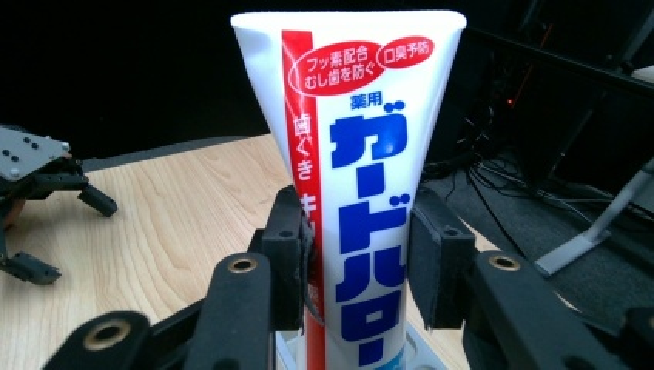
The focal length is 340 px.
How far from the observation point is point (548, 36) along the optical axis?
5.525ft

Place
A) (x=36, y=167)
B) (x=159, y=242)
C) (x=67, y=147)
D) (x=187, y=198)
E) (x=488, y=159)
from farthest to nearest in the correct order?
(x=488, y=159)
(x=187, y=198)
(x=159, y=242)
(x=67, y=147)
(x=36, y=167)

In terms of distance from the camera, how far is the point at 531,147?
1829 millimetres

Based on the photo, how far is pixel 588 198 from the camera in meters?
1.738

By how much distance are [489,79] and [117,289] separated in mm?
1845

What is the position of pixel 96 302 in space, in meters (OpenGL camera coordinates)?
(-0.214, -0.110, -0.311)

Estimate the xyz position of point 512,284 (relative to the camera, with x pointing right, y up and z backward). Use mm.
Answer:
(35, -18, -62)

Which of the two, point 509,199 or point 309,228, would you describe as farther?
point 509,199

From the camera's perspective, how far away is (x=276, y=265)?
0.242 ft

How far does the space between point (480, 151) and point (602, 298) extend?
36.48 inches

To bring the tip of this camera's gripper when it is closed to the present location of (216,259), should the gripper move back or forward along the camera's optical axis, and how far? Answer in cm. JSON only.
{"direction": "forward", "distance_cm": 25.4}

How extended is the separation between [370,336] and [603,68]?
1.084m

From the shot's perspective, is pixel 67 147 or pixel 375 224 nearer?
pixel 375 224

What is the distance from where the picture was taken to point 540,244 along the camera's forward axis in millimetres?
1484

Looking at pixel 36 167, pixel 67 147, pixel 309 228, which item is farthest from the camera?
pixel 67 147

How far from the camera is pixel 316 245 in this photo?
8.5 centimetres

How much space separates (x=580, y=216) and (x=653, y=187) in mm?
451

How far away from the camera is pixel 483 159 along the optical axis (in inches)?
76.99

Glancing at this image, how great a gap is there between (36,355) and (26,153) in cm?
16.9

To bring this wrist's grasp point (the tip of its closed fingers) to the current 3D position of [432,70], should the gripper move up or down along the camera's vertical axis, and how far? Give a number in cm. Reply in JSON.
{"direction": "up", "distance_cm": 3.4}

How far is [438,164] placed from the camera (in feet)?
5.695

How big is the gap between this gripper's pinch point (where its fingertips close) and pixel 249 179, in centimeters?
39.1

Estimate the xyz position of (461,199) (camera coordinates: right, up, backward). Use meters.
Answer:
(0.688, -0.069, -1.685)

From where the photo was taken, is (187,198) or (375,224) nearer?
(375,224)

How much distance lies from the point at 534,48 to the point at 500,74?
86.3cm

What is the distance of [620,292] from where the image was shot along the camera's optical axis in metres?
1.308

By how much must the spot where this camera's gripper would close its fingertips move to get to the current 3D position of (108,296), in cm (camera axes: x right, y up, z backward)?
(-21.6, -9.8, -20.5)
